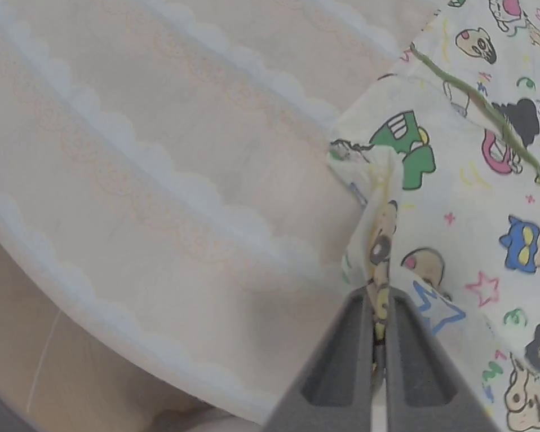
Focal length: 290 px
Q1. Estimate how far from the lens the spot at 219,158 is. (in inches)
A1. 6.2 inches from the camera.

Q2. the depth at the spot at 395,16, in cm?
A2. Depth: 17.0 centimetres.

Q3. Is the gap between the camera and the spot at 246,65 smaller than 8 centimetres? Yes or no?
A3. No

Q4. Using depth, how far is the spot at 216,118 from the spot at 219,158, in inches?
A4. Somewhere around 0.9 inches.

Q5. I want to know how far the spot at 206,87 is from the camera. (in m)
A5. The spot at 206,87 sits about 0.161 metres away.

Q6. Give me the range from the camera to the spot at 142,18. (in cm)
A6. Maybe 16.4 centimetres.

